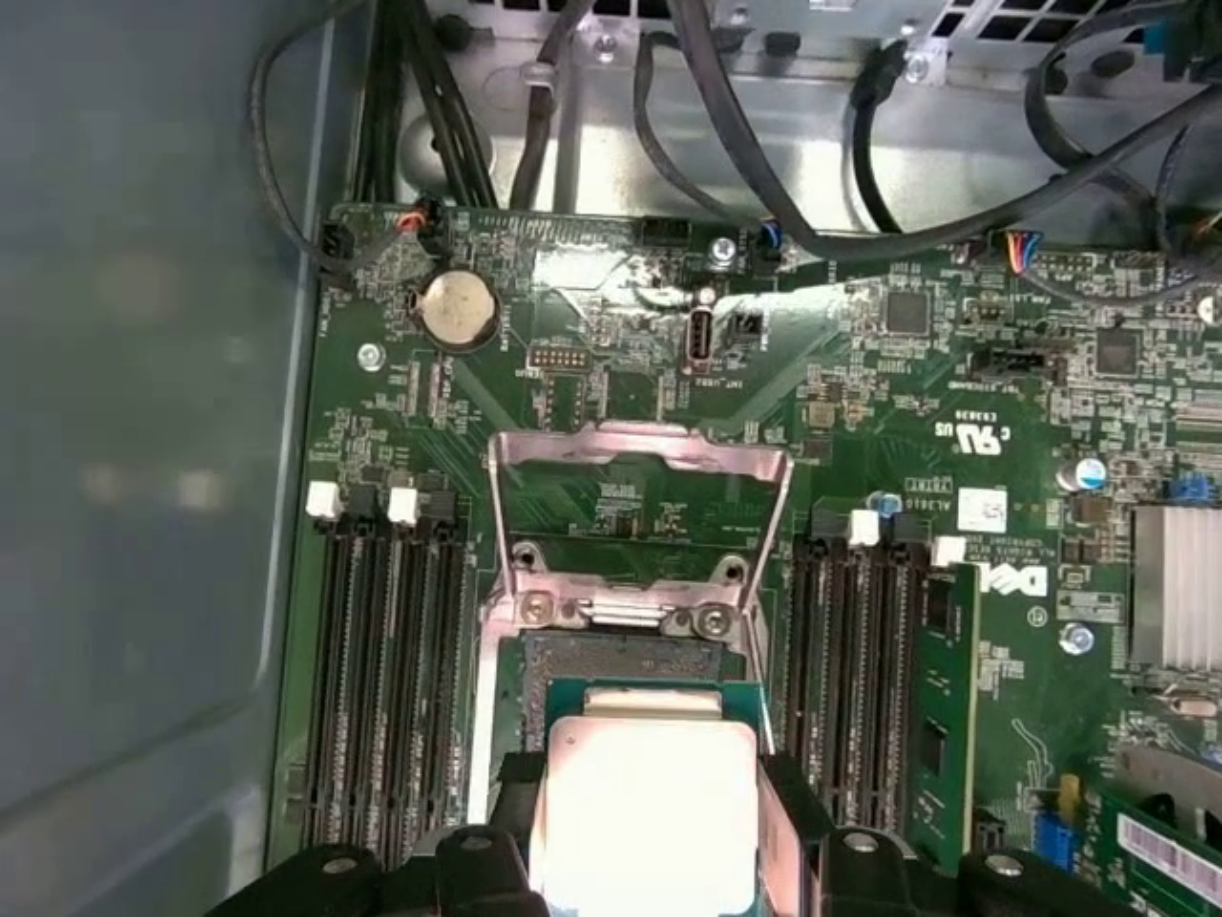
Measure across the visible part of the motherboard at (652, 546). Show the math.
Actual size ≈ 22.9 cm
Edge pixels: (299, 533), (1173, 566)
Apparent size = √((1173 − 299)² + (566 − 533)²) = 875 px
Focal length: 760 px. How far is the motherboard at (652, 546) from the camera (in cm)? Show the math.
Distance from the camera = focal length × actual size / apparent size = 760 × 22.9 / 875 = 19.9 cm
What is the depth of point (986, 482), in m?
0.204
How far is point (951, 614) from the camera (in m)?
0.179
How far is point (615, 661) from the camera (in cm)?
19.6
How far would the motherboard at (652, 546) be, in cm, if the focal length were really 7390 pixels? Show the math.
Distance from the camera = focal length × actual size / apparent size = 7390 × 22.9 / 875 = 193.4 cm
